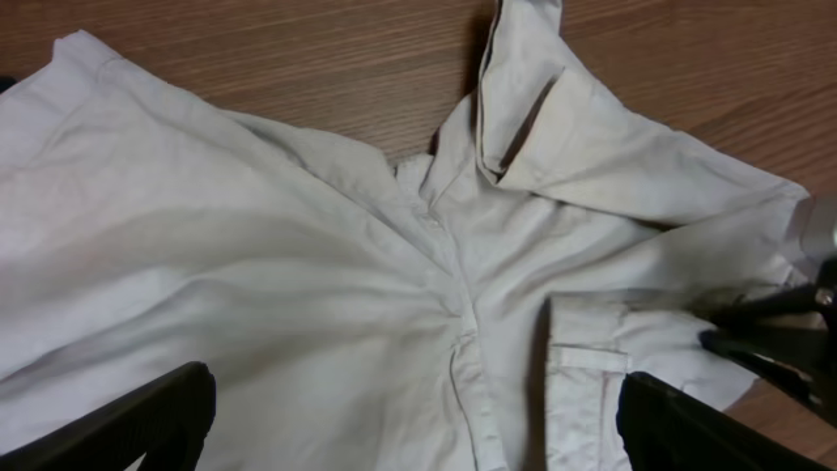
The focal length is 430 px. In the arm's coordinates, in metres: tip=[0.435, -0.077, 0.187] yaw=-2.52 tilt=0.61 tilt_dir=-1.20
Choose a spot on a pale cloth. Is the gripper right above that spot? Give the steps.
Pale cloth: at (387, 301)
Spot straight below the gripper: (368, 325)
Gap right in the picture: about 0.012 m
Gap up in the picture: about 0.016 m
Picture right, in the arm's axes = (cos(yaw), sin(yaw)) = (cos(-2.52), sin(-2.52)) = (-0.813, -0.582)
Picture up, in the arm's axes = (-sin(yaw), cos(yaw)) = (0.582, -0.813)
Move = gap right * picture right + gap up * picture up = 0.012 * (-0.813, -0.582) + 0.016 * (0.582, -0.813) = (0.000, -0.020) m
Target = tip + move = (0.435, -0.077) + (0.000, -0.020) = (0.435, -0.097) m
Distance to move = sqrt(0.000^2 + (-0.020)^2) = 0.02000 m
Lined up (within 0.02 m)? 0.02000 >= 0.02, so no
